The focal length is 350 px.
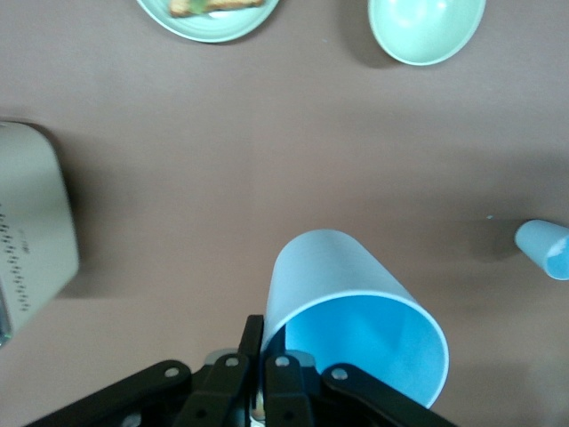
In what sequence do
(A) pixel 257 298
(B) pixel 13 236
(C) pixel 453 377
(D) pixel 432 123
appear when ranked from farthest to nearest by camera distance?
(C) pixel 453 377 → (A) pixel 257 298 → (D) pixel 432 123 → (B) pixel 13 236

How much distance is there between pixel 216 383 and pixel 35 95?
52.6cm

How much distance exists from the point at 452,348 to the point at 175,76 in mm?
676

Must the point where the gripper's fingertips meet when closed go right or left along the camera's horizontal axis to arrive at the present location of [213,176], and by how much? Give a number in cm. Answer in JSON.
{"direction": "left", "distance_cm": 9.9}

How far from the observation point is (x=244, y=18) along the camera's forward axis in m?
0.431

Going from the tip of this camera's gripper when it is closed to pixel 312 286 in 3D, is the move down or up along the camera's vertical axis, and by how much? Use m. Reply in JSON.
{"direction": "up", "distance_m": 0.036}

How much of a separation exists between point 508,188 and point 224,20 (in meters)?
0.489

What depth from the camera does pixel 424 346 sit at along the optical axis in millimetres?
146

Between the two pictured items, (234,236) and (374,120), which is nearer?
(374,120)

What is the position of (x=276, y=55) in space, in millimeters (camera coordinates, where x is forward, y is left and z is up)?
(458, 15, 216)

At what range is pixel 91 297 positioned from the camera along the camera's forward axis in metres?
0.582

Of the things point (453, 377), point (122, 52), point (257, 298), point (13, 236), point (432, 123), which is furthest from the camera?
point (453, 377)

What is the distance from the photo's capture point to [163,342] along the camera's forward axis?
2.045 ft

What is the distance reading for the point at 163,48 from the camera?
449mm

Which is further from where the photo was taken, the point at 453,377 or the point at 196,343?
the point at 453,377

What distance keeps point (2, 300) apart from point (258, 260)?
33.0 cm

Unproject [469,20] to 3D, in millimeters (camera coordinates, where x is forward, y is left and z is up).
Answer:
(414, -221, 238)

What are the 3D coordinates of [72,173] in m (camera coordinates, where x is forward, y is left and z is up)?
(0.502, 0.316, 0.065)

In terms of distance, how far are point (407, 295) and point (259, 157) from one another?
40.8cm

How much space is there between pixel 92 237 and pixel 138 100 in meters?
0.231

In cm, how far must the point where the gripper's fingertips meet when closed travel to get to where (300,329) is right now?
4.1

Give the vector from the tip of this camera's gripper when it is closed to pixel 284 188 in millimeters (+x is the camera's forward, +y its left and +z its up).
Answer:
(362, -7, 107)

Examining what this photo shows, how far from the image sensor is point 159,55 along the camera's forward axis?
17.78 inches

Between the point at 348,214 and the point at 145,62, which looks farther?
the point at 348,214

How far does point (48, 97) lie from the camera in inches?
18.23

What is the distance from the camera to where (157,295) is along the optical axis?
58.7 centimetres

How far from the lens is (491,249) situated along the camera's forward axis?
0.584 m
